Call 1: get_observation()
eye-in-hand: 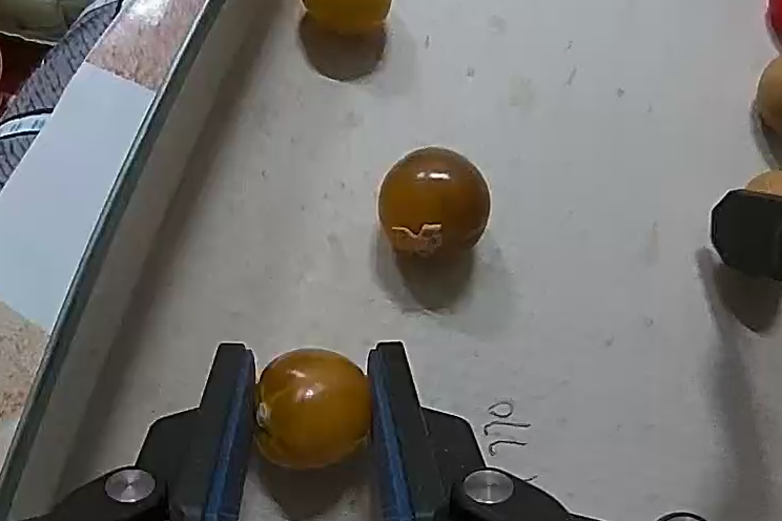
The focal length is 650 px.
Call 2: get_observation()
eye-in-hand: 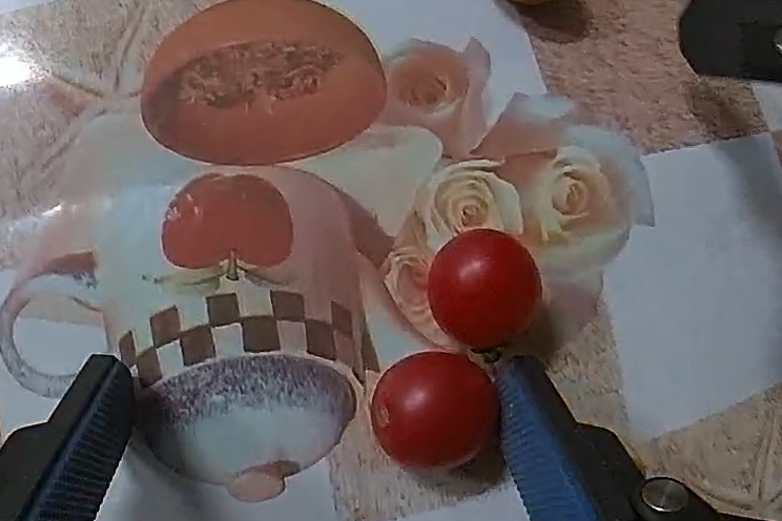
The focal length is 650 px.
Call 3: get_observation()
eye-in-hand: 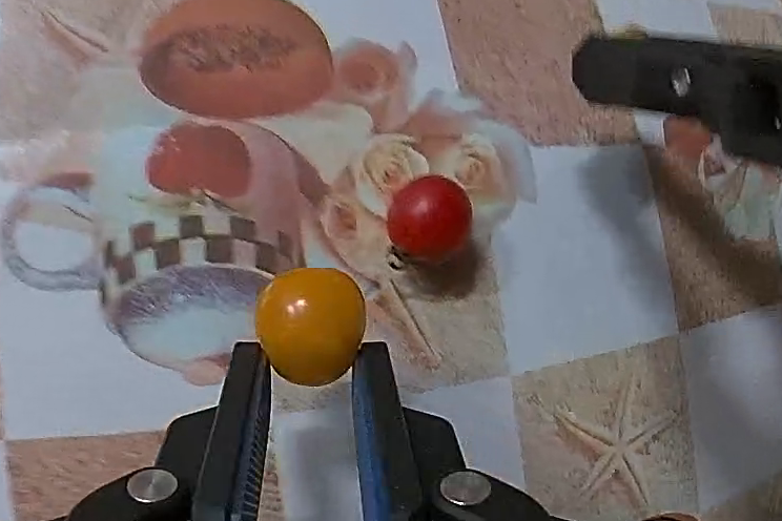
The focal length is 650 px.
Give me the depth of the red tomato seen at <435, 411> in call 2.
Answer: Looks like 10.7 cm.
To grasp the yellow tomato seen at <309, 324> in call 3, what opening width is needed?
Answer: Probably around 2.1 cm.
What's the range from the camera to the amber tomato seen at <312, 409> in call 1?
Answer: Close to 11.0 cm.
